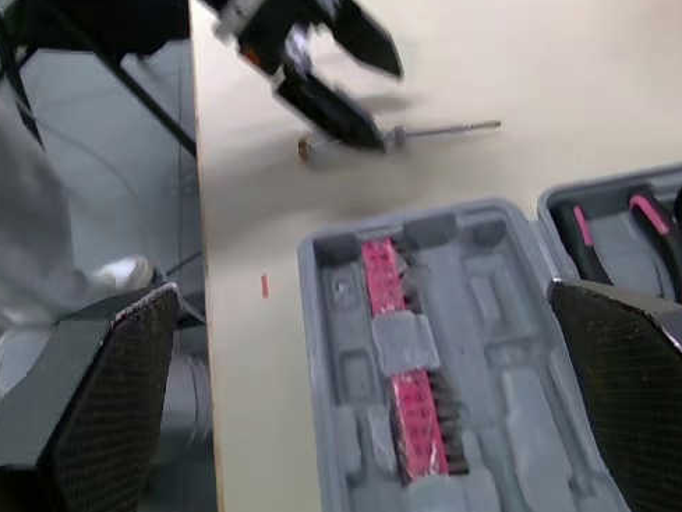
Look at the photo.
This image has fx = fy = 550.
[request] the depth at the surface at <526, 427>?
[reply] ~229mm.
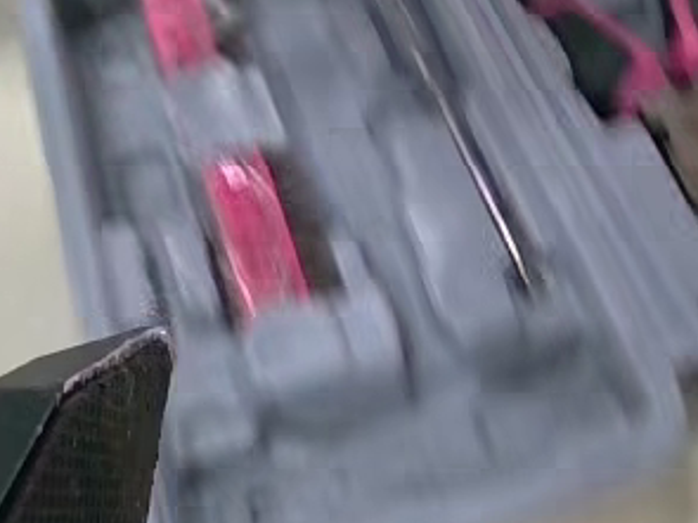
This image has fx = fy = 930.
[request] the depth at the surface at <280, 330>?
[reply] ~208mm.
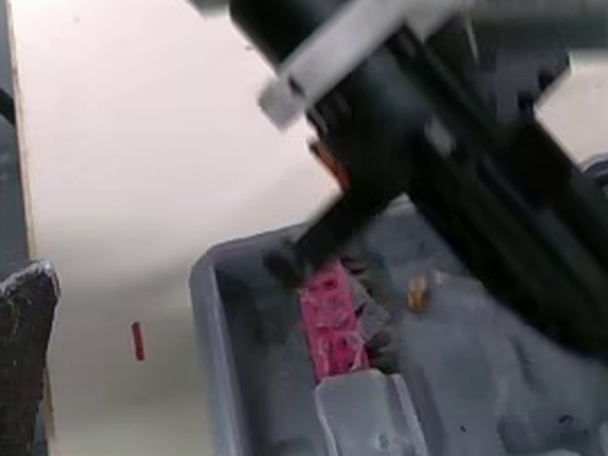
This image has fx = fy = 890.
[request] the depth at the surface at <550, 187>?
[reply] ~224mm.
